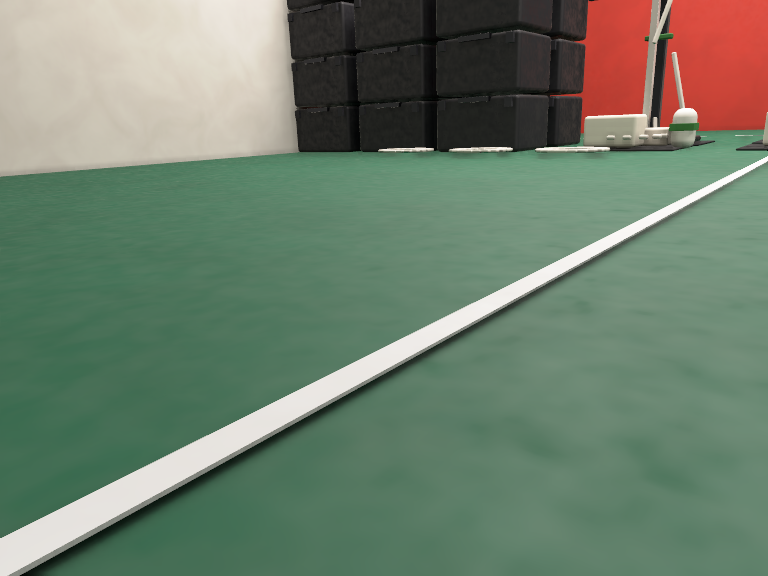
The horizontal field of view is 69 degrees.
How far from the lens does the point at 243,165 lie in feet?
10.56

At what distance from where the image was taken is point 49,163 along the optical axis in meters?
3.25

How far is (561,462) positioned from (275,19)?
4.63m

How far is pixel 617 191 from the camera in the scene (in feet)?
4.90

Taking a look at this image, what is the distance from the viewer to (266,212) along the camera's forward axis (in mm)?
1360

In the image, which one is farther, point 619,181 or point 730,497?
point 619,181

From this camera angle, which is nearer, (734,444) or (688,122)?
(734,444)

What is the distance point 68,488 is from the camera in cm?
32.1

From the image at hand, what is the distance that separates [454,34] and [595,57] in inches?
156.72

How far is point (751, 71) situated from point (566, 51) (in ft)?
10.93

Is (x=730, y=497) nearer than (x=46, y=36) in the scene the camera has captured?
Yes

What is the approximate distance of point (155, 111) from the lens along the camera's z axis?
12.110 ft

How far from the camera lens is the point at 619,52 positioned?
6.56 m

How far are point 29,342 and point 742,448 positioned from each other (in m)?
0.60

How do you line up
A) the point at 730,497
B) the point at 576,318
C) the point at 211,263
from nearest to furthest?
the point at 730,497 → the point at 576,318 → the point at 211,263

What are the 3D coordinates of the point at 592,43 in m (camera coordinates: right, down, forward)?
(2.490, -2.920, 6.722)

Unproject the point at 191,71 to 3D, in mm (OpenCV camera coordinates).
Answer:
(-1315, -1479, 3844)

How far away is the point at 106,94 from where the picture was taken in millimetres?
3439

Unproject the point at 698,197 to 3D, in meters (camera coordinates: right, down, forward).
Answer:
(0.713, -0.205, 1.277)

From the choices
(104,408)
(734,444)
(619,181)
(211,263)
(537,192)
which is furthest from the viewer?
(619,181)

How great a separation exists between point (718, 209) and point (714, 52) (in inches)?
238.47

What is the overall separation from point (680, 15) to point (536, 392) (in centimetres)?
714.3

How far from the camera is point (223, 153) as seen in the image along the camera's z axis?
4.13 metres
